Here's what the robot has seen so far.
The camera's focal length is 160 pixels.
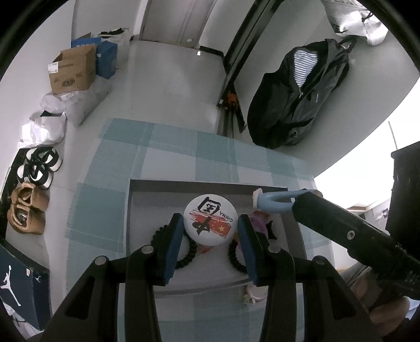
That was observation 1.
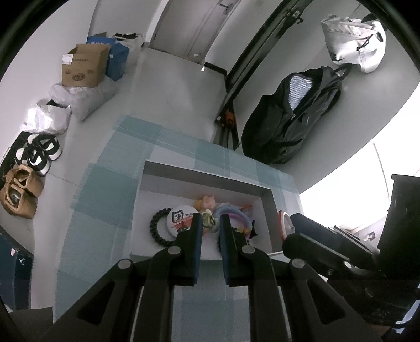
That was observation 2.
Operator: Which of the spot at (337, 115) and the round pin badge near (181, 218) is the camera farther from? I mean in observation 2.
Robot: The spot at (337, 115).
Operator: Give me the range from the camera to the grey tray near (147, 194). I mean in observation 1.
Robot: 15.1 centimeters.
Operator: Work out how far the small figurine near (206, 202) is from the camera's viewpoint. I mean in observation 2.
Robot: 21.4 centimeters.
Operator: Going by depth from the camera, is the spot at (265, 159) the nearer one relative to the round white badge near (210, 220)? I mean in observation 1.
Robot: No.
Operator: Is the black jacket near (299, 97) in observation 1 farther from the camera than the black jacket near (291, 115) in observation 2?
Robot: No.
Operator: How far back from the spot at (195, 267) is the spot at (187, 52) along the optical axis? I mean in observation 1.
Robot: 136.1 centimeters.
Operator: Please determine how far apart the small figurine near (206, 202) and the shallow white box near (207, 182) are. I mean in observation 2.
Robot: 3.2 centimeters.
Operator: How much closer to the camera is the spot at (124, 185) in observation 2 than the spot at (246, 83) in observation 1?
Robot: 75.8 centimeters.
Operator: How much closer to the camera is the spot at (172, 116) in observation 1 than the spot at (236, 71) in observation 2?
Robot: 79.3 centimeters.
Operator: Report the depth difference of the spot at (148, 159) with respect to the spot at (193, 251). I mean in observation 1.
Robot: 4.4 centimeters.
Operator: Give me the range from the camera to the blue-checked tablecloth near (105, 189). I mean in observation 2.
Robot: 17.4 centimeters.
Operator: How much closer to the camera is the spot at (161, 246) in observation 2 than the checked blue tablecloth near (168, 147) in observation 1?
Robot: 5.9 centimeters.
